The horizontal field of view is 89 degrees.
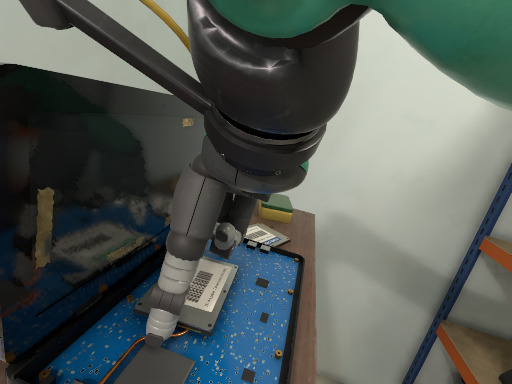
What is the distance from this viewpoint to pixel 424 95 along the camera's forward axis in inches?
32.38

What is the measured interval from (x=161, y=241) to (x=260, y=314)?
0.135 meters

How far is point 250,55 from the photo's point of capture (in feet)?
0.285

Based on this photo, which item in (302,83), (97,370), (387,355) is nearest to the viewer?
(302,83)

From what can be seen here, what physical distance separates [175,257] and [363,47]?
90.7 centimetres

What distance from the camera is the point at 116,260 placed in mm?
229

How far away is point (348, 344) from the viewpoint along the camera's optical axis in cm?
108.6

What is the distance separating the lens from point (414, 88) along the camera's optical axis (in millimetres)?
824

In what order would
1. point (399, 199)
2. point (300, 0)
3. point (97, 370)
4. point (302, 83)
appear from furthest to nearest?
point (399, 199) > point (97, 370) > point (302, 83) > point (300, 0)

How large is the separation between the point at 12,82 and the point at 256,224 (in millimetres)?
389

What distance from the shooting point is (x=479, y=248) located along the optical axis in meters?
0.852

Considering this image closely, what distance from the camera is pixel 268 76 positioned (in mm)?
83

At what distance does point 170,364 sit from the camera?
187 millimetres

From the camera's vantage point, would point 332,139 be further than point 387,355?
No

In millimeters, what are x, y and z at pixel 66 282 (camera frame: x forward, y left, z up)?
(182, 131, -63)

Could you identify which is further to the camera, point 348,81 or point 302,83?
point 348,81

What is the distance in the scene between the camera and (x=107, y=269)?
0.717 feet

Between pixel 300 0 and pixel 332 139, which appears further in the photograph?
pixel 332 139

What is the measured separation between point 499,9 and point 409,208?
0.998 meters

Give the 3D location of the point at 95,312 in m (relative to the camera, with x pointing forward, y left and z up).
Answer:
(0.211, 0.130, -0.097)

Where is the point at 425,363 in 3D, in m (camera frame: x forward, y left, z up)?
(1.033, -0.669, -0.677)

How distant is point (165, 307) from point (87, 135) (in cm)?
12.7

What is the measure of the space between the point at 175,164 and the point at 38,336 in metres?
0.175
